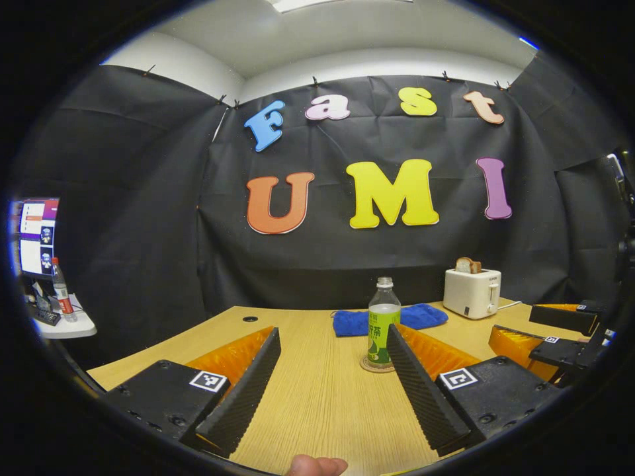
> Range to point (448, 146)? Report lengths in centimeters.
68.0
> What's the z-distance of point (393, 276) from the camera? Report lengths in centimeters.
69.2
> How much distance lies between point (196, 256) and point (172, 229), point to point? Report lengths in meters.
0.176
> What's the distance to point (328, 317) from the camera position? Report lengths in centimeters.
64.1
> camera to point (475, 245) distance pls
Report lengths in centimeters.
63.4
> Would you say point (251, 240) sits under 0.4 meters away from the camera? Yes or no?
no
